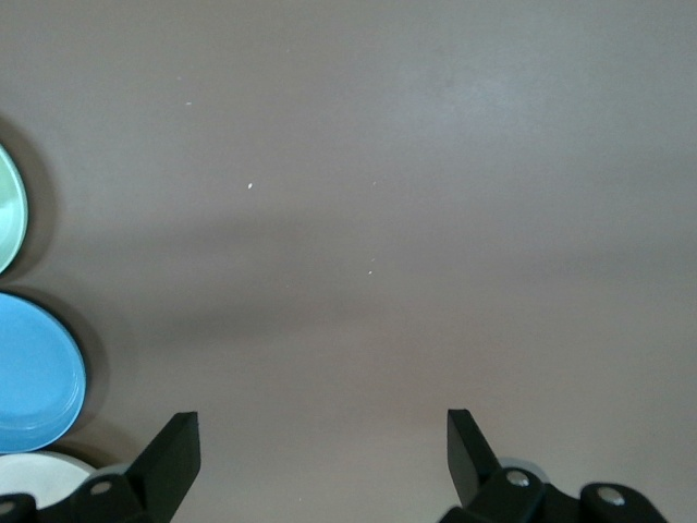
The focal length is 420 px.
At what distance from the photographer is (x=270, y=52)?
0.413 metres

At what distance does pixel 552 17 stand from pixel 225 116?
33.6 cm

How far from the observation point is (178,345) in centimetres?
48.7

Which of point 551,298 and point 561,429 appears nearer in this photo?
point 551,298

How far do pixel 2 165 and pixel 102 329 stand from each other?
19.7 centimetres

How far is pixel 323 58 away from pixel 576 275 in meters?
0.357

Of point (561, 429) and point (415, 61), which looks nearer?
point (415, 61)

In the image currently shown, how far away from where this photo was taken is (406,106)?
42.6cm

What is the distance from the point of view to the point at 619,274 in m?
0.469

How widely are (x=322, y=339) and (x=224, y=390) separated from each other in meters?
0.135

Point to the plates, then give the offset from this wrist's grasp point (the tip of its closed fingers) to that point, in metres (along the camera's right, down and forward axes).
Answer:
(9, 208), offset (-0.348, -0.117, 0.274)

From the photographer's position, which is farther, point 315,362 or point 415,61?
point 315,362

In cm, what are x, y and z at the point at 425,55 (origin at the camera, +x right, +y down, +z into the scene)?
(7.3, -20.6, 41.4)

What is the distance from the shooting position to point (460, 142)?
0.435 metres

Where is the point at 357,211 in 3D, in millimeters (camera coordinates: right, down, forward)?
(7, -55, 452)

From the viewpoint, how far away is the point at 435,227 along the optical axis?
45.6 centimetres

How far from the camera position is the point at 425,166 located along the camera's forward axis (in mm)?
441

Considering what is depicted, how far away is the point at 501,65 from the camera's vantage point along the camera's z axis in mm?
417
